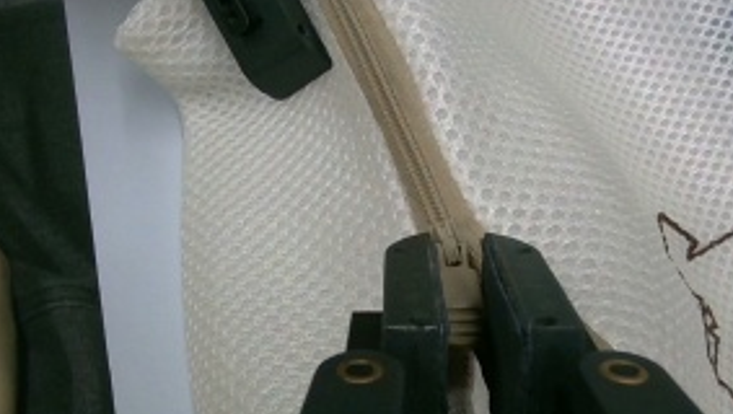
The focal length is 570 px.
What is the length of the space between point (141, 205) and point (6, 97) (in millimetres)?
167

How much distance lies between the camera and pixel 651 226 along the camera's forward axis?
0.155 m

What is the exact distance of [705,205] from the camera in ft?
0.531

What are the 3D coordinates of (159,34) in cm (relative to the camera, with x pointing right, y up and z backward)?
(-5.9, 4.9, -17.1)

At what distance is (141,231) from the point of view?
6.47 inches

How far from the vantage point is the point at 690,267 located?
0.504 feet

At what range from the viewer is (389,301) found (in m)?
0.078

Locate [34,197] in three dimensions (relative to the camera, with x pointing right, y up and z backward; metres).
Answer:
(-0.153, 0.004, -0.273)

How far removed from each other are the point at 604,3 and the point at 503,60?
7.5cm

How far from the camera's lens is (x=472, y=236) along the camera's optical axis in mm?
100

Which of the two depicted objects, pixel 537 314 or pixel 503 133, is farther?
pixel 503 133

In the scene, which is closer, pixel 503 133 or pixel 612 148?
pixel 503 133

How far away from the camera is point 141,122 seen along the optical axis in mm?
182

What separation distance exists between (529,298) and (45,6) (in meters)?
0.339

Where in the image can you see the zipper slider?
[451, 285]

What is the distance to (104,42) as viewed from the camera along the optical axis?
0.198 meters

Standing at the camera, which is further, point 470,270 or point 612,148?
point 612,148
